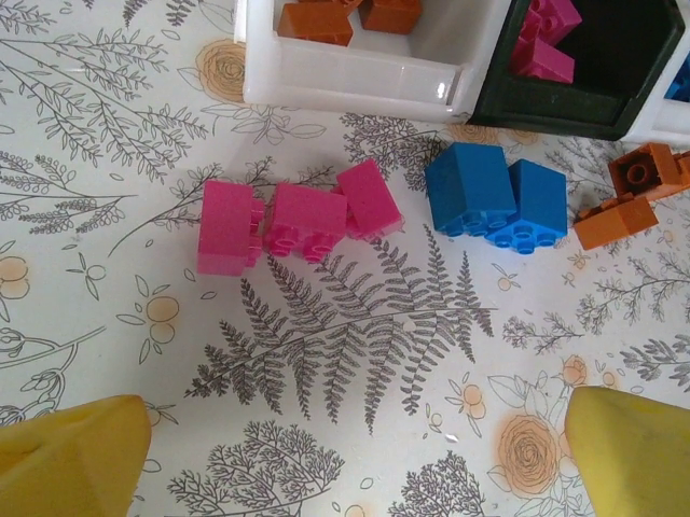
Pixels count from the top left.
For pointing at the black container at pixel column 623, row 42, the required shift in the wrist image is up.
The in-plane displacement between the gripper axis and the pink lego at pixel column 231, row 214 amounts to 4.9 cm left and 1.5 cm up.
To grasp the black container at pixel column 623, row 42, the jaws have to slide right.
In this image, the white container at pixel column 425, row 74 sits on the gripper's right.
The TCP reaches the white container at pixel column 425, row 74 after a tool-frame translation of 3.6 cm right, 6.4 cm up and 15.8 cm forward.
